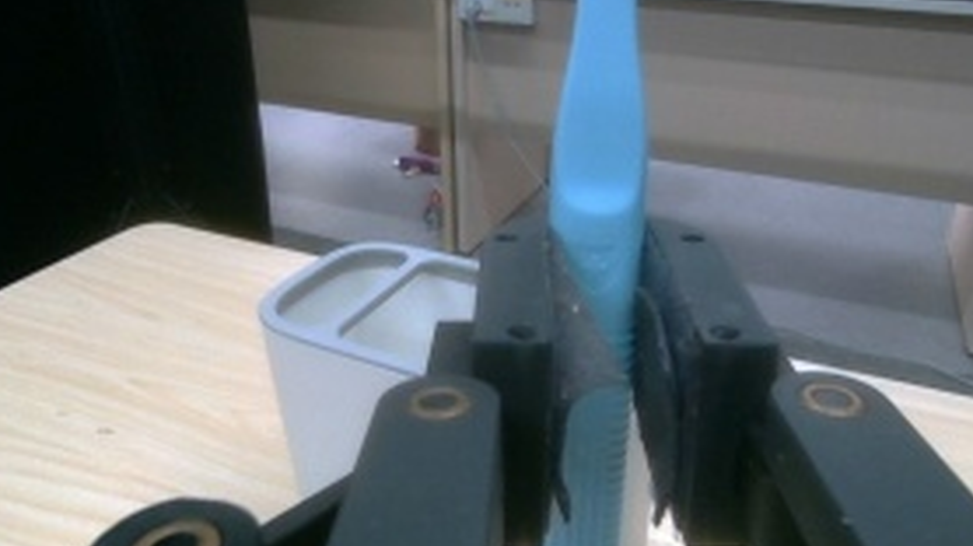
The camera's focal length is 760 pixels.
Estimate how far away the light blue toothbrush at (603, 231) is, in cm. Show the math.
Physical size ≈ 1.1 cm
Endpoints: (555, 229), (643, 233)
Size in pixels = √((643 − 555)² + (233 − 229)²) = 88 px
Depth = focal length × physical size ÷ size in pixels = 760 × 1.1 ÷ 88 = 9.5 cm
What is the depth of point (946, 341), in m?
1.630
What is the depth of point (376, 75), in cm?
177.5
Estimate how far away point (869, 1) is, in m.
1.328
